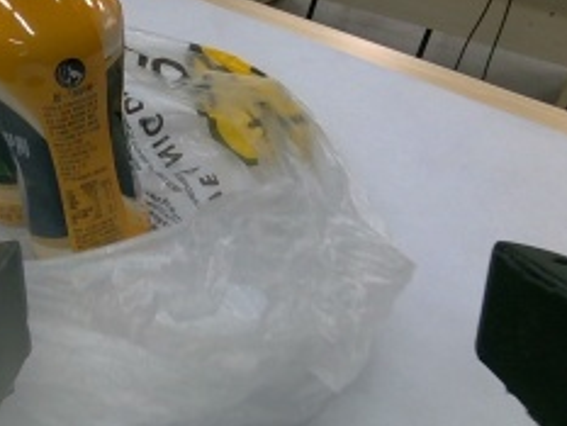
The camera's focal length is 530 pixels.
Question: Depth to the spot at column 534, row 66, please. A rough figure will do. Write numbers in words.
Answer: One hundred fifty-two centimetres

Question: Estimate the extra distance from the camera to the spot at column 320, row 93 compared with the spot at column 242, row 149. A rough figure will do. Write numbers in words.
Answer: Nine centimetres

Question: Now determine: the spot at column 317, row 312 or the spot at column 483, row 6, which is farther from the camera?
Answer: The spot at column 483, row 6

Question: What is the distance between the spot at column 320, row 93 and the spot at column 208, row 25, measured point to point? A rough figure will do. Write numbers in words.
Answer: Fourteen centimetres

